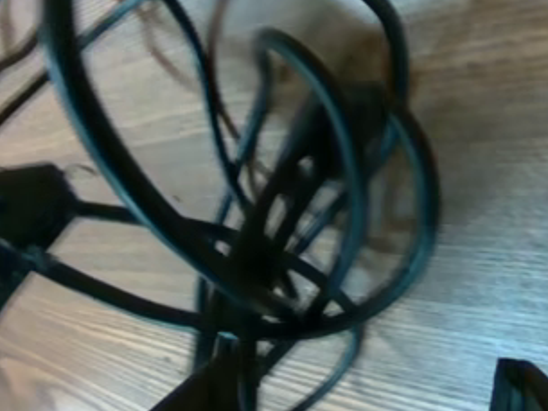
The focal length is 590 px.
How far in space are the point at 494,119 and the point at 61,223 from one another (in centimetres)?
13.6

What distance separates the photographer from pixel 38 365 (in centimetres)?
63.1

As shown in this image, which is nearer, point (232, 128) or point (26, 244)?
point (26, 244)

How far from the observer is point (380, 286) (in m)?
0.24

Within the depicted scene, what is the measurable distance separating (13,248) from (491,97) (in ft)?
0.48

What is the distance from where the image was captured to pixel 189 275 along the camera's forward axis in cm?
34.8

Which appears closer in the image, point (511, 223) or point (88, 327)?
point (511, 223)

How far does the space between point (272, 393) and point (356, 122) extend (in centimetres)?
20.3

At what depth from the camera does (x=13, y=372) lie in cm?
71.2

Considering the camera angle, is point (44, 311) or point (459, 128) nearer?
point (459, 128)

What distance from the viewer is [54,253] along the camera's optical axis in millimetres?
475

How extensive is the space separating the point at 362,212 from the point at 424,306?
0.06 meters

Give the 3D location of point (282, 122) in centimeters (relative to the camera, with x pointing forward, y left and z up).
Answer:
(24.1, -0.5, 3.4)

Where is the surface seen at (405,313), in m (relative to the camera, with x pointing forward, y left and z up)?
(0.236, -0.054, -0.044)

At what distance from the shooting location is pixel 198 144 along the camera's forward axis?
28.9 cm

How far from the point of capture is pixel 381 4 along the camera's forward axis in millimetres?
180

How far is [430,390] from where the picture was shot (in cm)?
24.4

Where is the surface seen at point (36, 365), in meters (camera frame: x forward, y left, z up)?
(0.636, 0.230, -0.158)

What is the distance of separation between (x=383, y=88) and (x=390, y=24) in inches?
0.85

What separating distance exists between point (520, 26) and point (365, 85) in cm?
5.6

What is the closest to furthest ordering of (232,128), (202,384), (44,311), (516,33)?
(202,384) < (516,33) < (232,128) < (44,311)

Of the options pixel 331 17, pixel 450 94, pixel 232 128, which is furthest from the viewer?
pixel 232 128

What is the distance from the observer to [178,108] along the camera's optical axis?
28.9 cm
